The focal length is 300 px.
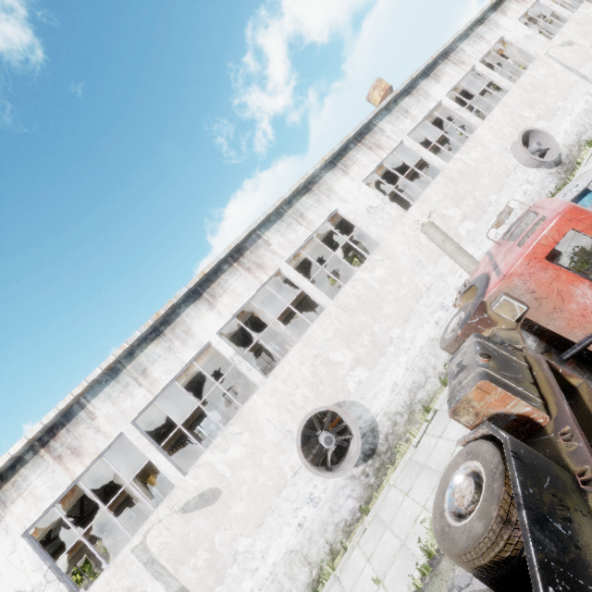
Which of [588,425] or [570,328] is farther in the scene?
[570,328]

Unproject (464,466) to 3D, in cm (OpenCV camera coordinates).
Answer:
(203, 205, 355)

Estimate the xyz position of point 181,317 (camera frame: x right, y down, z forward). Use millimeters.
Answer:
(-4426, 842, 11469)

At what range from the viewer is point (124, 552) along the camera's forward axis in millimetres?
9070

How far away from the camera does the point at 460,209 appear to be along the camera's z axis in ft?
47.1

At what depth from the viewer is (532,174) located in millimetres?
15516

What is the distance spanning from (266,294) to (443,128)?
41419 mm

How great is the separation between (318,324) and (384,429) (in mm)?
4562

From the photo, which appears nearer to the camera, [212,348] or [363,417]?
[363,417]

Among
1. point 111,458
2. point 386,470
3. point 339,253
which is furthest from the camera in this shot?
point 339,253

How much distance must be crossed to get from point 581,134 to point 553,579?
924 inches

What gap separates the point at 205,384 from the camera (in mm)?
27500

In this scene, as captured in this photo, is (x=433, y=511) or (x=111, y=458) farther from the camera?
(x=111, y=458)

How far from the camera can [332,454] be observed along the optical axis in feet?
35.1

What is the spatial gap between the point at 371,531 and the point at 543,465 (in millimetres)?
8183

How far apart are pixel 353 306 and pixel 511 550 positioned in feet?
32.3

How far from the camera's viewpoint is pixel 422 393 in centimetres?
1143

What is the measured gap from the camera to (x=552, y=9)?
20750 millimetres

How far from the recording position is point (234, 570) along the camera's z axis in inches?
362

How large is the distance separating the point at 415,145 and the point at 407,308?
29.4ft

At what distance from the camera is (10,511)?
912 cm

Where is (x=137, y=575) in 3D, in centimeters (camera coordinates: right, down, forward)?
(-479, 844, 893)

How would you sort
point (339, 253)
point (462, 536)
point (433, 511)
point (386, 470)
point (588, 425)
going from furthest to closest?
point (339, 253), point (386, 470), point (588, 425), point (433, 511), point (462, 536)
